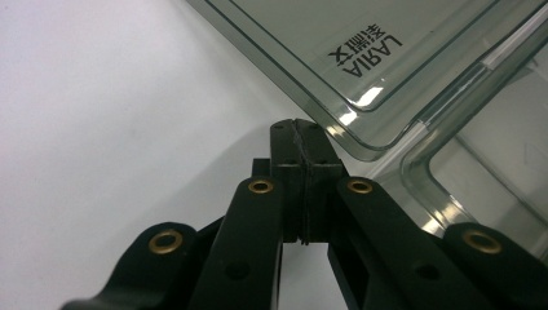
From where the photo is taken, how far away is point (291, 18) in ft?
0.36

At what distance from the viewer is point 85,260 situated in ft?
0.32

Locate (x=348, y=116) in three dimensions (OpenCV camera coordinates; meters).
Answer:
(0.025, -0.013, 0.096)

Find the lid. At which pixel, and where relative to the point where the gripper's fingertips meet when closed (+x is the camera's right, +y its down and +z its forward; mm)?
(361, 52), offset (28, -34, -3)

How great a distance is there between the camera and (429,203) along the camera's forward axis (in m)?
0.11

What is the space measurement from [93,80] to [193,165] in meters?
0.06

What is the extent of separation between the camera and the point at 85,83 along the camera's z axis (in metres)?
0.11

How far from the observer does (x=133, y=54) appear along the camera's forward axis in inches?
4.64

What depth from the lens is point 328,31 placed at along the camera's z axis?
0.356 ft

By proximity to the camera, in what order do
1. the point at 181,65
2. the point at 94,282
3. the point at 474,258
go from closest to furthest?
the point at 474,258, the point at 94,282, the point at 181,65

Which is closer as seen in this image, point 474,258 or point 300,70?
point 474,258

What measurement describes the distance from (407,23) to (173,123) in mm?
101

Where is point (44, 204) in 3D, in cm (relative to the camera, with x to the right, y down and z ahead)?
(-8.3, 1.8, 10.1)

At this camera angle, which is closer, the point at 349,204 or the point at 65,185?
the point at 349,204

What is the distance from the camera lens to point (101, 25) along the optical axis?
12.0 cm

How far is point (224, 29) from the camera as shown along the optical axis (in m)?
0.12

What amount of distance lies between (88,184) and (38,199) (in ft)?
0.06

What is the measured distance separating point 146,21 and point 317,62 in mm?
78
